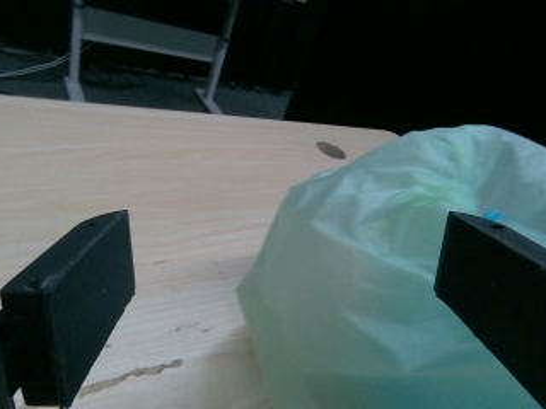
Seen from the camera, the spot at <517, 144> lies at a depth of 8.8 in.
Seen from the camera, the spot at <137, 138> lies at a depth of 16.0 in.
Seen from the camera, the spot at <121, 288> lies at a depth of 3.5 in.
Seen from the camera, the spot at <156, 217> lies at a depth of 12.5 in.
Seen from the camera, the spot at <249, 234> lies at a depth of 13.7 in.
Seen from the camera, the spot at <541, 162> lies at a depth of 9.0 in.
